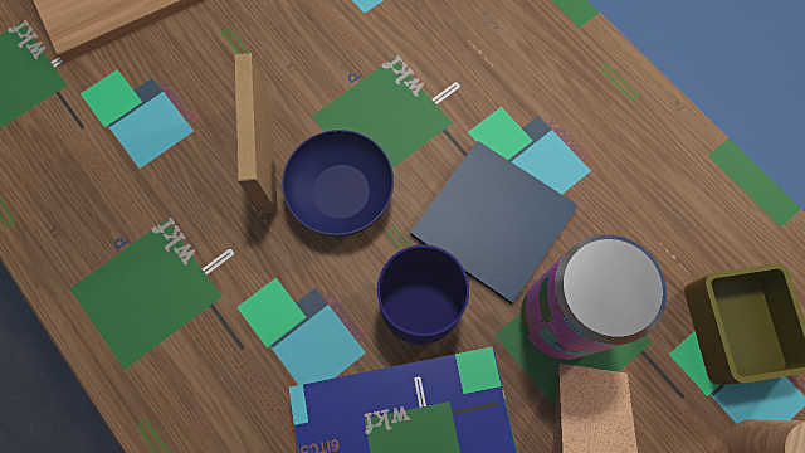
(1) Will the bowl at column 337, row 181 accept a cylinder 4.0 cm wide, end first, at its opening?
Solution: Yes.
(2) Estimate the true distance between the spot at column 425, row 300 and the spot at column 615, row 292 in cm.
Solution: 15.7 cm.
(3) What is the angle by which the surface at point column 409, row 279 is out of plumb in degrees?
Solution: 90 degrees.
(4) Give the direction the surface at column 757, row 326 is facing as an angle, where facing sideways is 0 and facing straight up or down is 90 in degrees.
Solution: 90 degrees.
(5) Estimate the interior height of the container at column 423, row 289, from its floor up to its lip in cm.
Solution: 5.0 cm.
